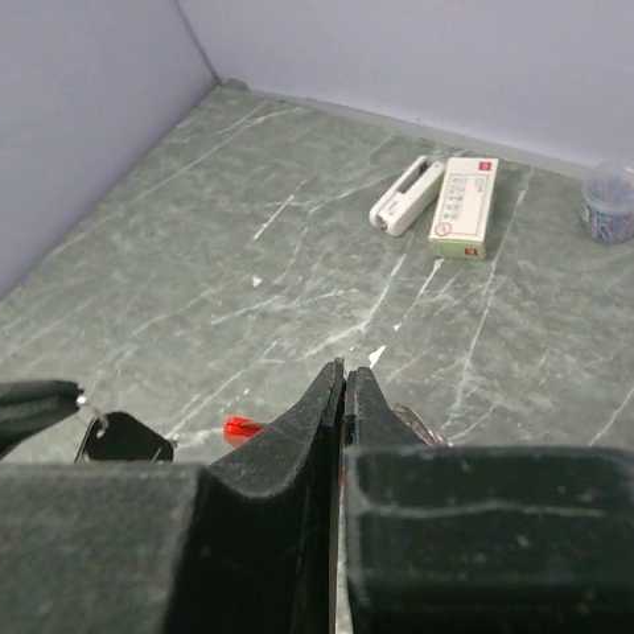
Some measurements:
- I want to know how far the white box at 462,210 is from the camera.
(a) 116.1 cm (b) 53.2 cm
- b
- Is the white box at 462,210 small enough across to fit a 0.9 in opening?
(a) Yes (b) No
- b
